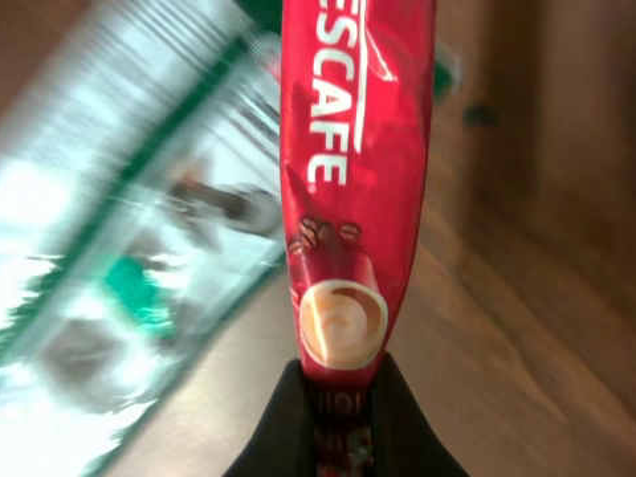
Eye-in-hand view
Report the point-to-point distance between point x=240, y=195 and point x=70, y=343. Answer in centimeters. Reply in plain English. 10.3 centimetres or so.
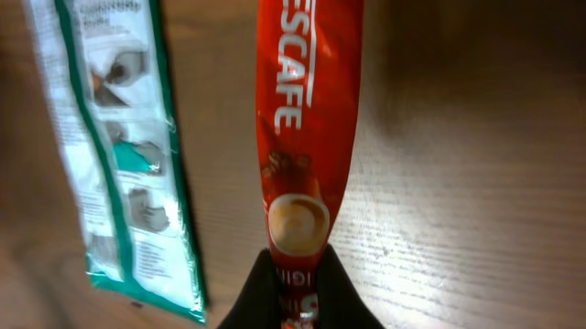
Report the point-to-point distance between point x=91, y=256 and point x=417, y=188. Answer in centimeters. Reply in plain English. 29.1 centimetres or so.
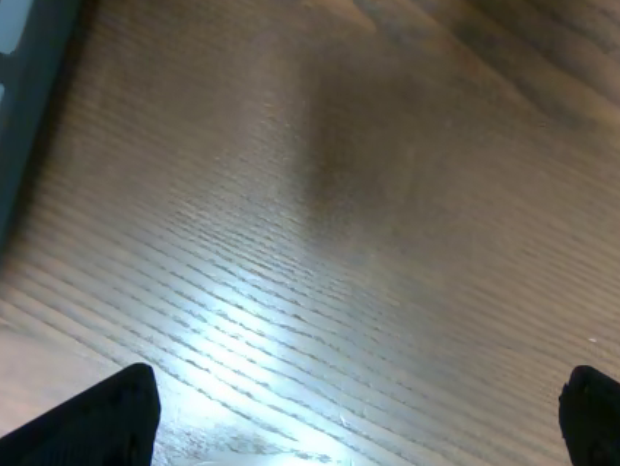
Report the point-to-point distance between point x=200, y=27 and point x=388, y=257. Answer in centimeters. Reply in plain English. 12.6 centimetres or so.
